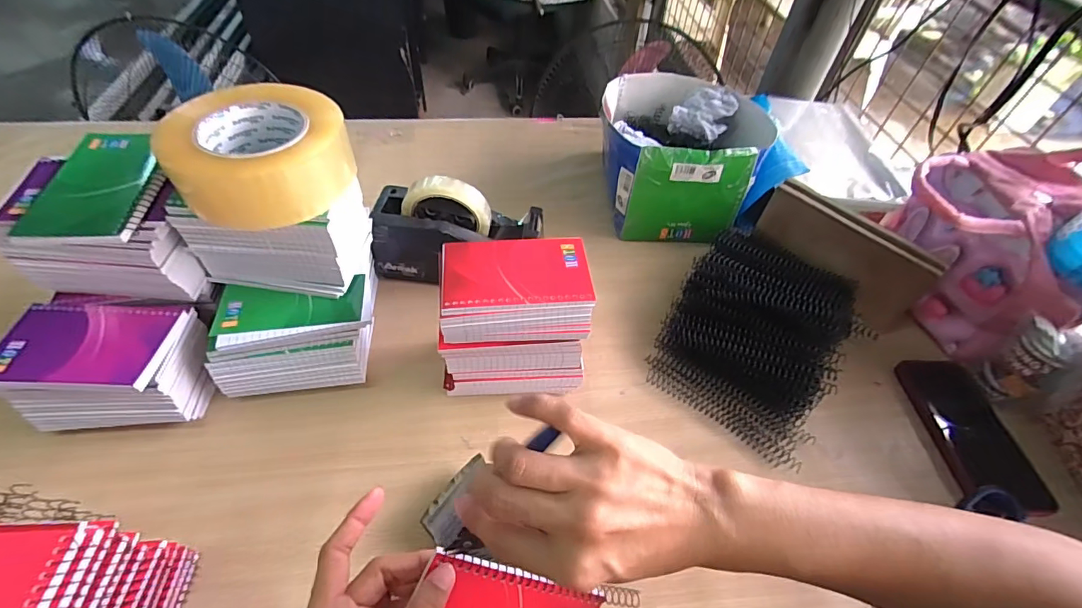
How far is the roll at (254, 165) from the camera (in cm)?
37.2
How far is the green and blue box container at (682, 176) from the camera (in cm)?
66.6
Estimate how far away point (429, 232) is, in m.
0.52
